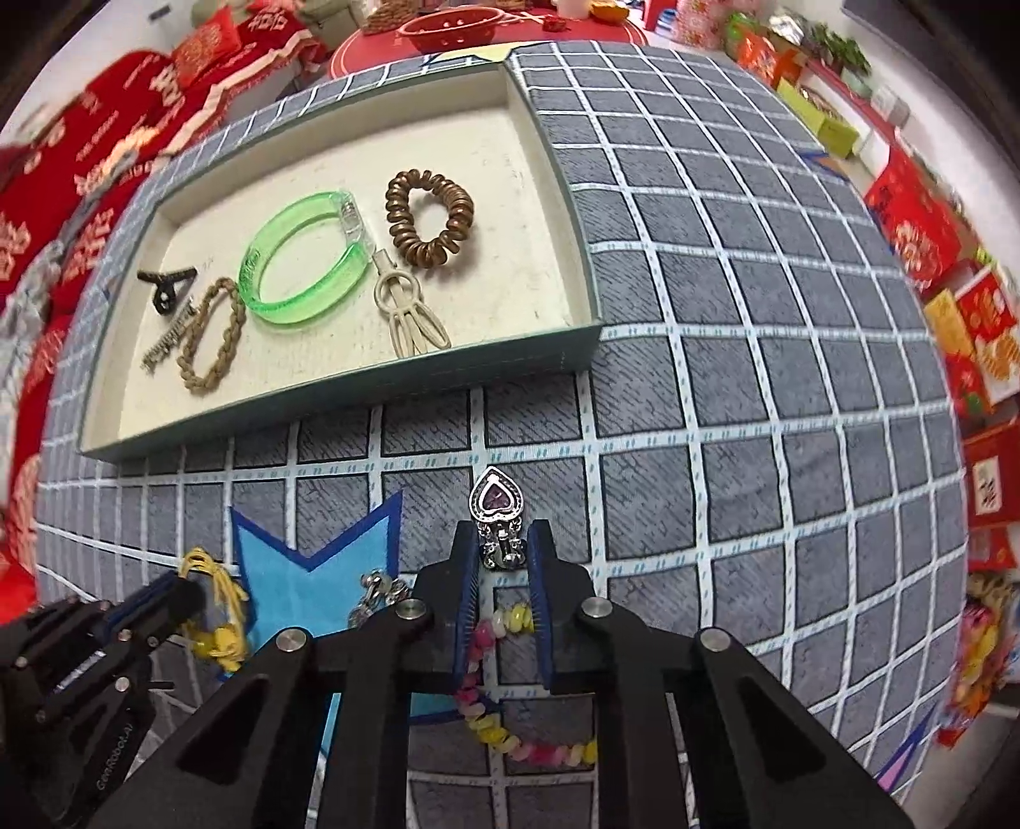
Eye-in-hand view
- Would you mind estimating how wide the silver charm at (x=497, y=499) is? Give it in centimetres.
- 1.6 cm or so.
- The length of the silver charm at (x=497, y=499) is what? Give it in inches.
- Estimated 1.4 in.
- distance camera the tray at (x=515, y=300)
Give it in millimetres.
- 151 mm from the camera.
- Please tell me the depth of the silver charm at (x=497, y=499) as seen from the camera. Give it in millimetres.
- Looks like 132 mm.
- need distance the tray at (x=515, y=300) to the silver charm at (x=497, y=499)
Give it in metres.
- I'd say 0.078 m.
